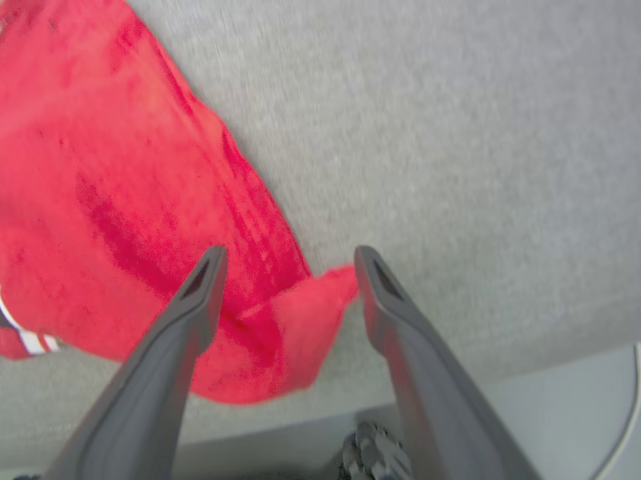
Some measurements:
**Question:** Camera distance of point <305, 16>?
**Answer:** 15.0 cm.

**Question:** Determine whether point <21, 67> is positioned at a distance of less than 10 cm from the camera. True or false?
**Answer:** False.

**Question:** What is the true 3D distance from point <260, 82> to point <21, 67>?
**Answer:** 13.6 cm.

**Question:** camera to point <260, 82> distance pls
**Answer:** 15.0 cm.

